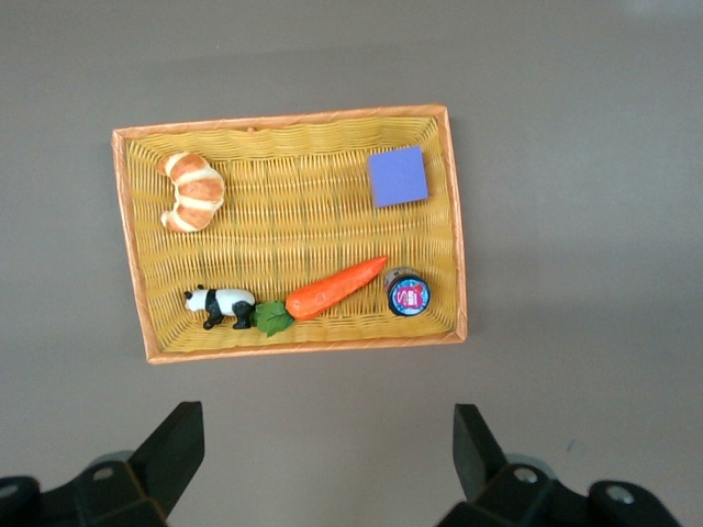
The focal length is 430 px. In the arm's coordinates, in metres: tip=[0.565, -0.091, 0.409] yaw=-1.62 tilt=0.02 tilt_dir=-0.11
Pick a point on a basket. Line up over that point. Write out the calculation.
Basket: at (299, 219)
Spot straight below the gripper: (347, 297)
Error right in the image ≈ -0.061 m
Error up in the image ≈ 0.102 m
Image right, in the arm's axes = (cos(yaw), sin(yaw)) = (cos(-1.62), sin(-1.62)) = (-0.049, -0.999)
Image up, in the arm's axes = (-sin(yaw), cos(yaw)) = (0.999, -0.049)
Move = error right · image right + error up · image up = -0.061 · (-0.049, -0.999) + 0.102 · (0.999, -0.049) = (0.105, 0.056) m
Target = tip + move = (0.565, -0.091) + (0.105, 0.056) = (0.670, -0.035) m
Distance to move = √(0.105² + 0.056²) = 0.119 m
Already lined up (within 0.02 m)? 0.119 ≥ 0.02, so no
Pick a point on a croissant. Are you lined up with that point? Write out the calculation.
Croissant: at (199, 183)
Spot straight below the gripper: (347, 297)
Error right in the image ≈ -0.172 m
Error up in the image ≈ 0.143 m
Image right, in the arm's axes = (cos(yaw), sin(yaw)) = (cos(-1.62), sin(-1.62)) = (-0.049, -0.999)
Image up, in the arm's axes = (-sin(yaw), cos(yaw)) = (0.999, -0.049)
Move = error right · image right + error up · image up = -0.172 · (-0.049, -0.999) + 0.143 · (0.999, -0.049) = (0.151, 0.165) m
Target = tip + move = (0.565, -0.091) + (0.151, 0.165) = (0.716, 0.074) m
Distance to move = √(0.151² + 0.165²) = 0.224 m
Lined up (within 0.02 m)? 0.224 ≥ 0.02, so no
